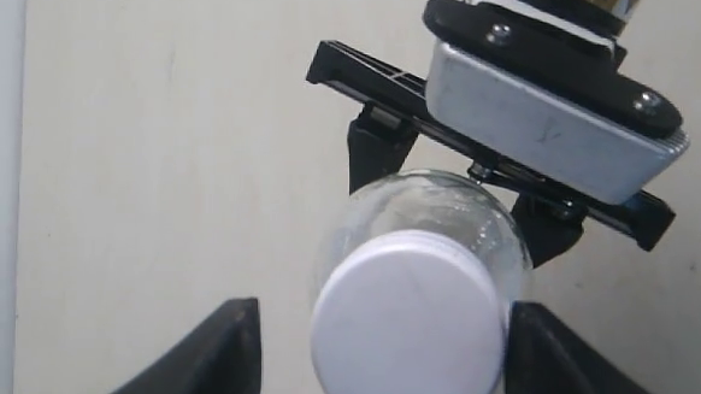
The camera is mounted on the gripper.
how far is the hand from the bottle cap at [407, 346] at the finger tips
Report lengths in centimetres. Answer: 0.5
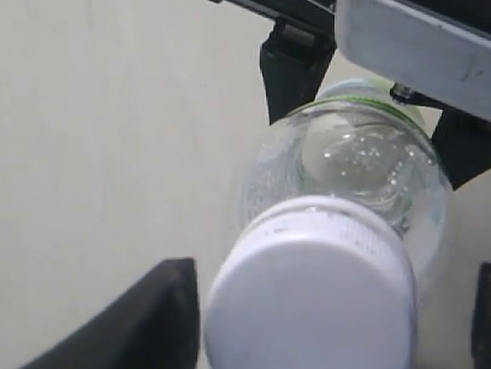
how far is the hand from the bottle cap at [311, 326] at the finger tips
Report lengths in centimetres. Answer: 1.8
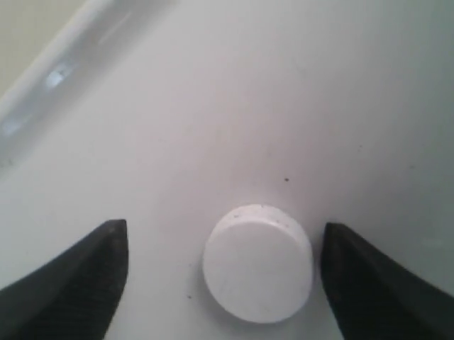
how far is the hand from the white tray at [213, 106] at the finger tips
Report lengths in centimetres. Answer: 5.2
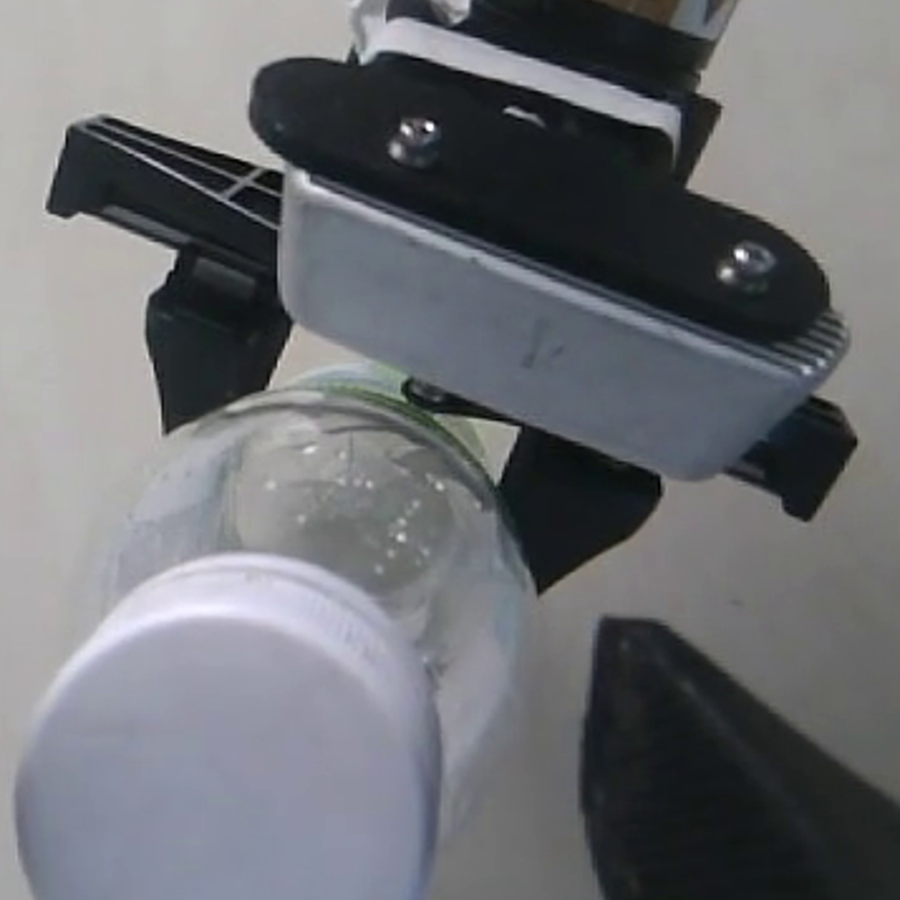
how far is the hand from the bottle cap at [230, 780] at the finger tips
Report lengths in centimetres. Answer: 1.1
